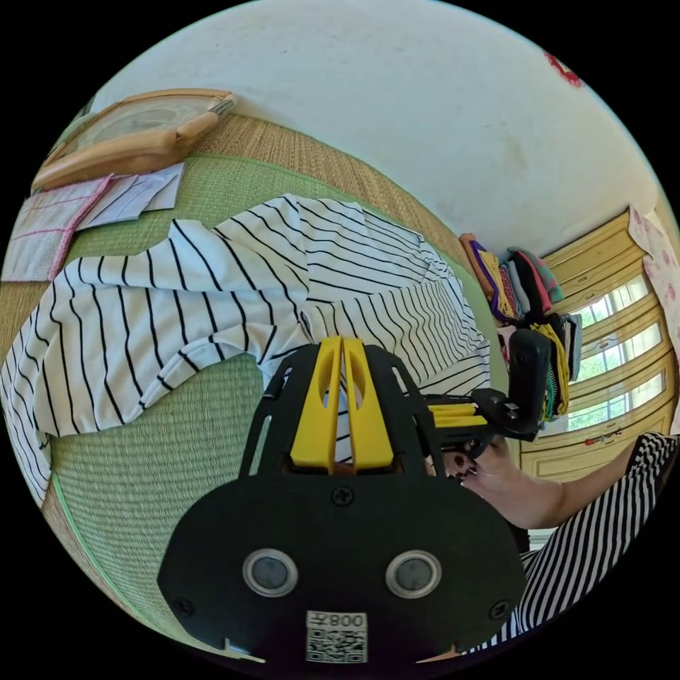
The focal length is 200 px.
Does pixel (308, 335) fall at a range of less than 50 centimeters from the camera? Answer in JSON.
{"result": true}
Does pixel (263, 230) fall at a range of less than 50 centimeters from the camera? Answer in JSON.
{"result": true}
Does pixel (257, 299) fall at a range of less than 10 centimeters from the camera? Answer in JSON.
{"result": false}
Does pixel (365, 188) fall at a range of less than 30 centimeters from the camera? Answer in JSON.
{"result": false}
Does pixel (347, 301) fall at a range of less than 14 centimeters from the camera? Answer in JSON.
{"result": false}
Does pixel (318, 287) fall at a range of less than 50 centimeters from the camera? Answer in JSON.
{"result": true}
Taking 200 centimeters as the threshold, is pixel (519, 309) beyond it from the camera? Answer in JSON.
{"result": false}
